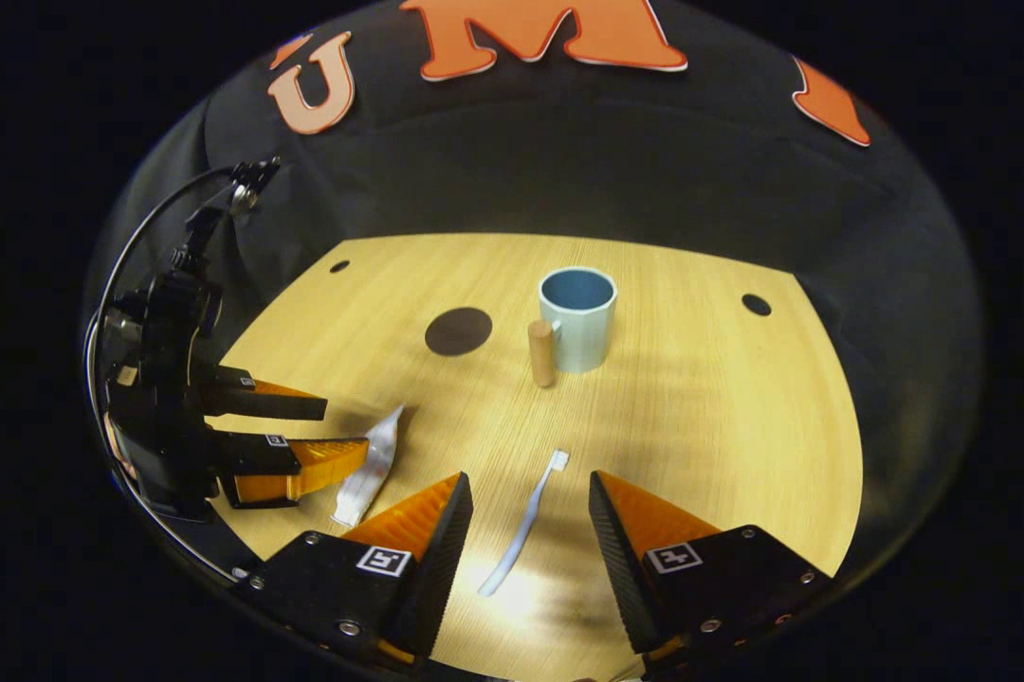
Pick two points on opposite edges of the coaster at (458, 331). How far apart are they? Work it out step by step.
True size ≈ 9.1 cm
Edges: (425, 342), (491, 320)
Size in the image = √((491 − 425)² + (342 − 320)²) = 70 px
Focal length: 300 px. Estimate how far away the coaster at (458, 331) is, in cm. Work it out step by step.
Depth = focal length × true size ÷ size in the image = 300 × 9.1 ÷ 70 = 39.0 cm
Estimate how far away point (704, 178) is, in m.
0.328
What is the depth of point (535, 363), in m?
0.271
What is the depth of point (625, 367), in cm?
31.8
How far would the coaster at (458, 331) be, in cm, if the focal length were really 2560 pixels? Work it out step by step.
Depth = focal length × true size ÷ size in the image = 2560 × 9.1 ÷ 70 = 332.8 cm
